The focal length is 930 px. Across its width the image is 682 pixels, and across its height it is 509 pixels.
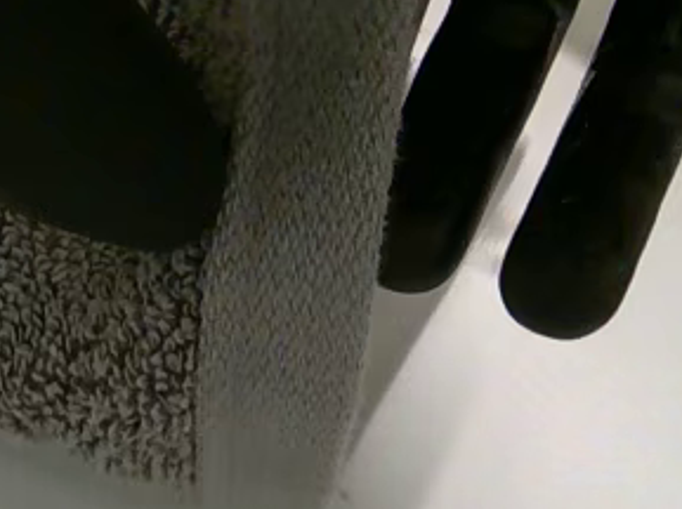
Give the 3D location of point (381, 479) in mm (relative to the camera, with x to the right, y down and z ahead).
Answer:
(9, 54, 223)

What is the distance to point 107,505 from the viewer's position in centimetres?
17.8

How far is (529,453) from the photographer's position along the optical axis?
26.3cm

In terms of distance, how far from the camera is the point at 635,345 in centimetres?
34.8

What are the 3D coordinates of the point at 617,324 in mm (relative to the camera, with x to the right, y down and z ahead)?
(102, 26, 355)

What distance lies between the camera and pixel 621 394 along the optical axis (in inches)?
12.36

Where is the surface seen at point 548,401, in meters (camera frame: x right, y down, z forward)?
(0.063, 0.045, 0.287)

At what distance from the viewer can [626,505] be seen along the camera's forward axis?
0.266 metres

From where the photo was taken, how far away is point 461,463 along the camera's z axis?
0.799 feet

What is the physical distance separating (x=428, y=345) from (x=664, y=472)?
0.277 feet

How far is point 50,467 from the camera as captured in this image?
177 millimetres

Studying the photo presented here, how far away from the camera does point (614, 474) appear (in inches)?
10.85

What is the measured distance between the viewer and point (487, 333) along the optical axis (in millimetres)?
300
